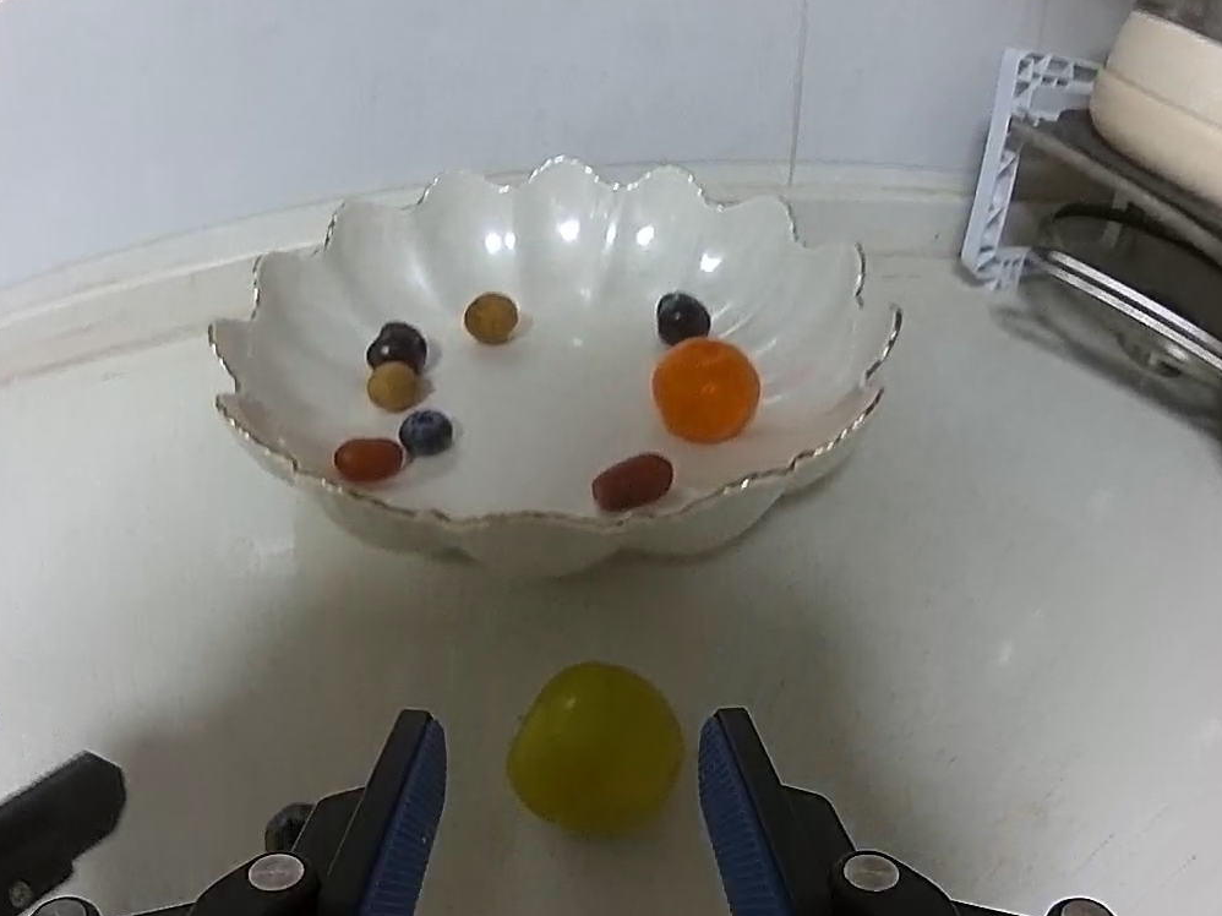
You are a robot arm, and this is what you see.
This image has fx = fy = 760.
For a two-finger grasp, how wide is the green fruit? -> 45 millimeters.
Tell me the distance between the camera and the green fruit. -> 188 millimeters.
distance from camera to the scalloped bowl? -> 206 millimeters.
